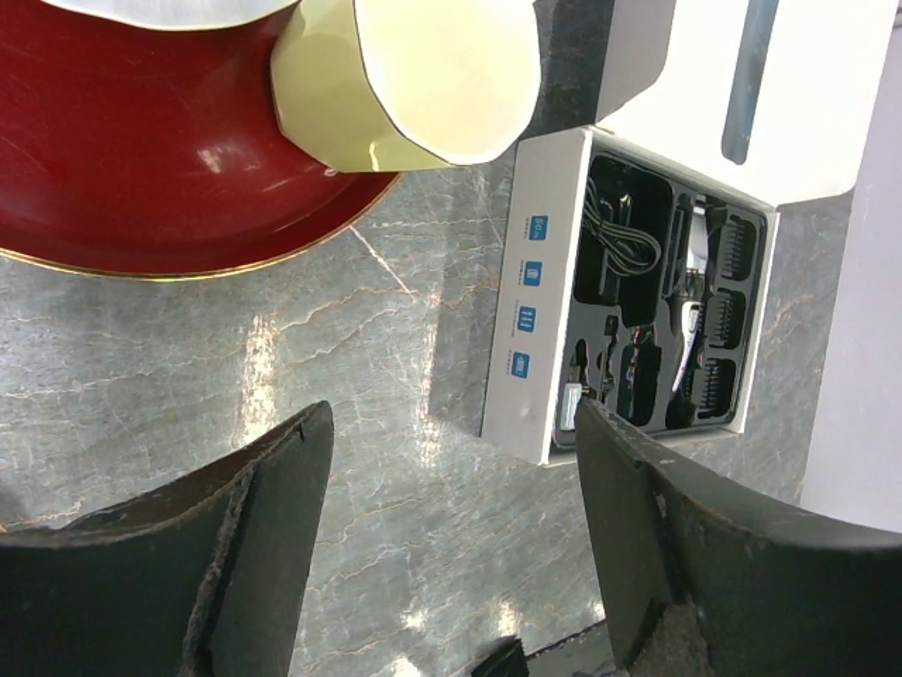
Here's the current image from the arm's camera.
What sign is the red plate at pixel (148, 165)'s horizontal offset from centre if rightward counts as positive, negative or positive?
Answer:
negative
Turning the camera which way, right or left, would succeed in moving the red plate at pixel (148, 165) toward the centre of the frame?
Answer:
left
